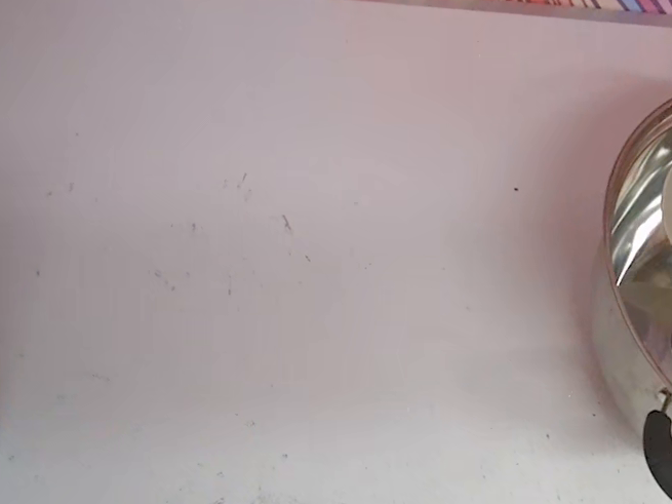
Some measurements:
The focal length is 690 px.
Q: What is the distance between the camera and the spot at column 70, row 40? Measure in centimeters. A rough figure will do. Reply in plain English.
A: About 61 cm from the camera.
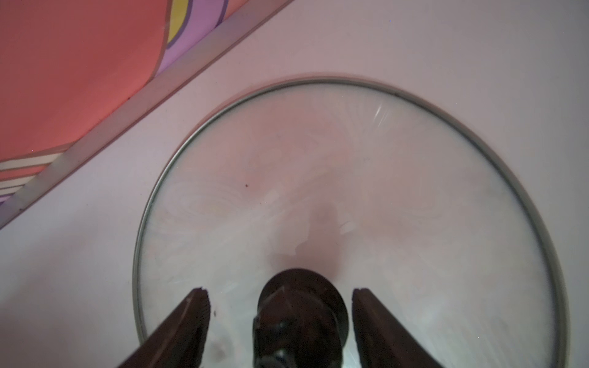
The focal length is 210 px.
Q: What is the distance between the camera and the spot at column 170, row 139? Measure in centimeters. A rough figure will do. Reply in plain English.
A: About 16 cm from the camera.
